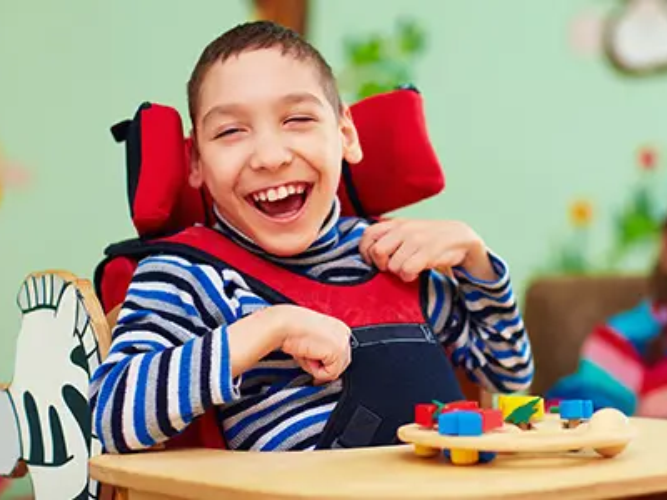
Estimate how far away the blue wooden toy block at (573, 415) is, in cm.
107.1
